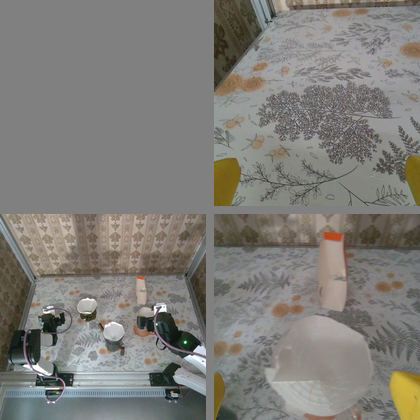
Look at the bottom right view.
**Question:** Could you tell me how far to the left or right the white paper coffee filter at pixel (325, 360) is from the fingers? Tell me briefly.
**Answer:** Around 26 mm to the right.

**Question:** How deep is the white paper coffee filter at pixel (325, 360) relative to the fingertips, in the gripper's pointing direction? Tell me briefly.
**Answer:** Approximately 105 mm.

